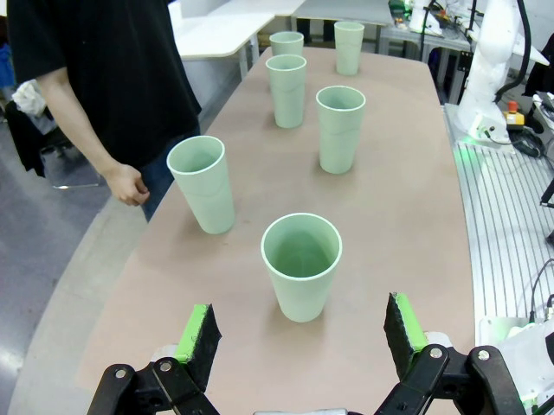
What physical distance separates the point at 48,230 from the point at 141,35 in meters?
1.892

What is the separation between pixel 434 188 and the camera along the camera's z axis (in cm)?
59.1

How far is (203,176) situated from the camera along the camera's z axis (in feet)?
1.428

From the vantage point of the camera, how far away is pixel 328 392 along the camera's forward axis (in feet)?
1.234

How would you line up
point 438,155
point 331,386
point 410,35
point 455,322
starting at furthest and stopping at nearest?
1. point 410,35
2. point 438,155
3. point 455,322
4. point 331,386

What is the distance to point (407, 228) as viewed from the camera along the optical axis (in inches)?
21.10

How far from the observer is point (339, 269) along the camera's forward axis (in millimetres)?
497

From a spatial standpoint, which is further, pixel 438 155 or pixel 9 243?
pixel 9 243

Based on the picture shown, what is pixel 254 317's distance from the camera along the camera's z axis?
453 mm

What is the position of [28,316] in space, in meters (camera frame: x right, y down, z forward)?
(-1.511, 0.624, 1.405)

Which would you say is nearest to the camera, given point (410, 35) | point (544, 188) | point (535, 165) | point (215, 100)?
point (544, 188)

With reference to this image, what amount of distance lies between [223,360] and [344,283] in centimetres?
22.0

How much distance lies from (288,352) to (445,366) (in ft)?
1.212

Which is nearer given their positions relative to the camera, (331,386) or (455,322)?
(331,386)

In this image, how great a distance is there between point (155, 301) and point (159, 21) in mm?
640

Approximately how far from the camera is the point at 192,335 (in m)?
0.112

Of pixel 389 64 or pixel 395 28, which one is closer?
pixel 389 64

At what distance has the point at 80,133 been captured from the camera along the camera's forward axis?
1.935 feet

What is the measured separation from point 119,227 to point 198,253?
151.9cm

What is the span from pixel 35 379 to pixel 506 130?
2.482 metres

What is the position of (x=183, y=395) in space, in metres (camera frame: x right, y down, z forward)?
(-0.028, 0.054, 0.080)

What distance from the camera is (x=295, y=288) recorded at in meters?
0.332

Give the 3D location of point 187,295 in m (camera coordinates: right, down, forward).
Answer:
(-0.146, 0.132, 0.483)
